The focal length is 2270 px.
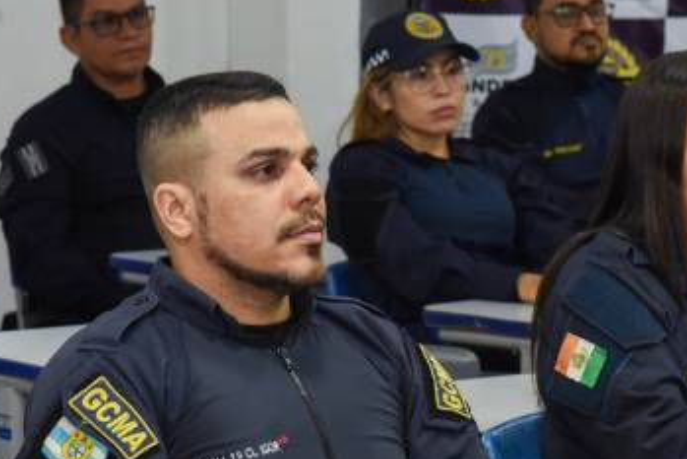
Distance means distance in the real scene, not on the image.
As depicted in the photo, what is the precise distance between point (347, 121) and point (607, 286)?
2.47 m

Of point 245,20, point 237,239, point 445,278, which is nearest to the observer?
point 237,239

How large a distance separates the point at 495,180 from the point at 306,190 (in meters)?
2.95

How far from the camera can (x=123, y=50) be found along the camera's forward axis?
576 cm

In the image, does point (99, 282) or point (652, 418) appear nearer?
point (652, 418)

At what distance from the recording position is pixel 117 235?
5678mm

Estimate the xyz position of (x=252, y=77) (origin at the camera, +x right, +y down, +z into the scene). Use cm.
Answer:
(-11, -19, 281)

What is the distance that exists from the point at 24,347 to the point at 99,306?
1.15 metres

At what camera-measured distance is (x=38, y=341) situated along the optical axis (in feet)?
14.8

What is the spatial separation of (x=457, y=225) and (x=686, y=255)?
215 centimetres

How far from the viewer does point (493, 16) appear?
6.64m

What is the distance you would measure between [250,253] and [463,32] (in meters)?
3.98

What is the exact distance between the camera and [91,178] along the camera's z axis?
5.66 meters

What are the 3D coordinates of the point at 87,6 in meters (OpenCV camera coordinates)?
(-0.65, -0.56, 5.78)

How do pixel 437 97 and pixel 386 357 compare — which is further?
pixel 437 97

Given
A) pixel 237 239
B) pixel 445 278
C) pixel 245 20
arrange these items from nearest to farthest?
pixel 237 239, pixel 445 278, pixel 245 20

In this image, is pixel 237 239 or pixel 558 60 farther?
pixel 558 60

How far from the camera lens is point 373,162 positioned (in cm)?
541

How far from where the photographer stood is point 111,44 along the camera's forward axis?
5.75 m

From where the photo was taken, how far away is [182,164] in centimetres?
275

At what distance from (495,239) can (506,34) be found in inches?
50.0

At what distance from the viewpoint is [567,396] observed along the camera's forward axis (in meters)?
3.21

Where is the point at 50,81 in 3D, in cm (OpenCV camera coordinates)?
(-83, -42, 644)
